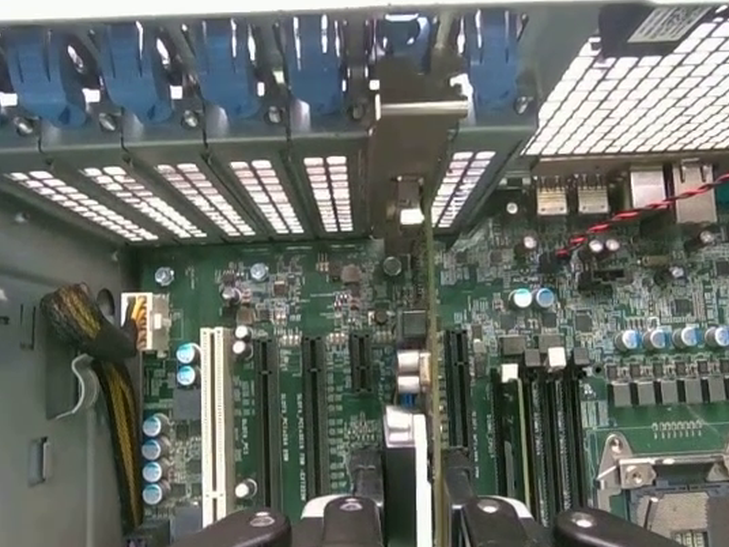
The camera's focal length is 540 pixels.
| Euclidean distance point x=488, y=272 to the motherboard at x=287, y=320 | 9.1 cm |
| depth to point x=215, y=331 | 22.0 cm |
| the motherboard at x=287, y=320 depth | 23.3 cm |
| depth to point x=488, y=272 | 23.6 cm |
